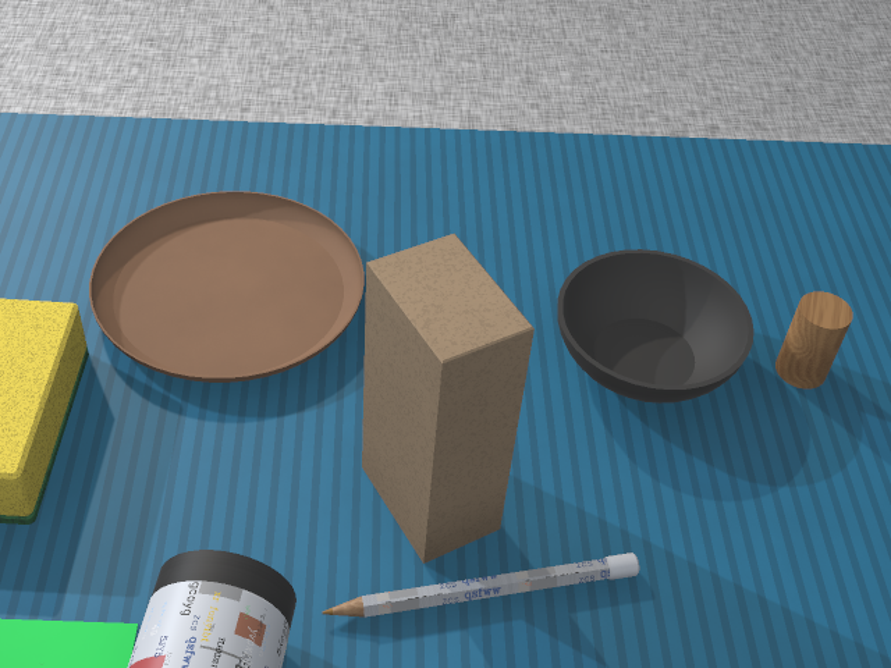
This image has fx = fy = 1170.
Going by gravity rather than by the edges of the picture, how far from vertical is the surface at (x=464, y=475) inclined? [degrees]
0
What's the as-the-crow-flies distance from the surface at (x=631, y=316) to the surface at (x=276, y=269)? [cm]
21
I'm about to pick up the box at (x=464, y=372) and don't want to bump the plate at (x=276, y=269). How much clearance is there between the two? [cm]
7
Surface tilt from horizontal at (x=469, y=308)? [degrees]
0
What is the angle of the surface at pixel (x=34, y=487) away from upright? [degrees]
1
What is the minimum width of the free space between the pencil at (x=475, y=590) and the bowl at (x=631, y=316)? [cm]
9
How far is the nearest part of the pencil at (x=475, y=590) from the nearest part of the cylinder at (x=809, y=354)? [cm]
16
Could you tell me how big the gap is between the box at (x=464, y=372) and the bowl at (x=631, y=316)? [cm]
8
